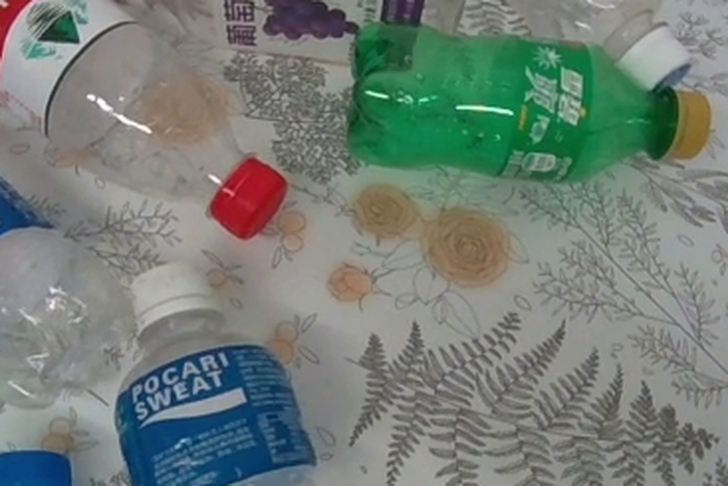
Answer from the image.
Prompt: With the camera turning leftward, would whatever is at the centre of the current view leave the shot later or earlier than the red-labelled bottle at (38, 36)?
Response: earlier

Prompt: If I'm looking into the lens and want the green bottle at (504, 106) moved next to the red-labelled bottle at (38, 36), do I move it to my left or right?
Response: right

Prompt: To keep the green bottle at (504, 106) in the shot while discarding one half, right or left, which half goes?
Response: left

